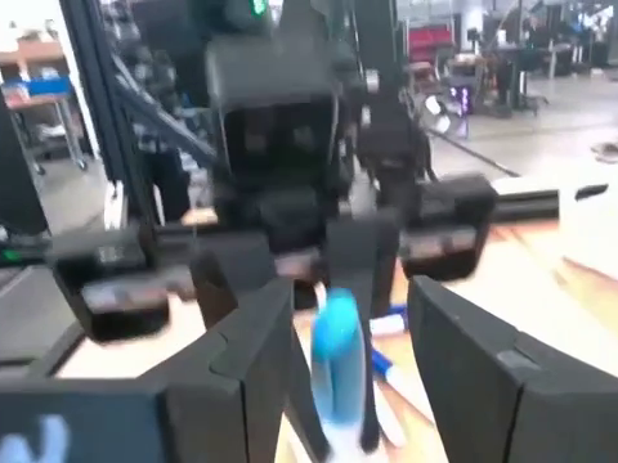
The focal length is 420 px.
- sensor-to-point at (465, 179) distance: 18.7 centimetres.
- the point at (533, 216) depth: 54.6 centimetres.
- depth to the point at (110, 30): 47.8 centimetres.
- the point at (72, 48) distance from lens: 48.0 centimetres.
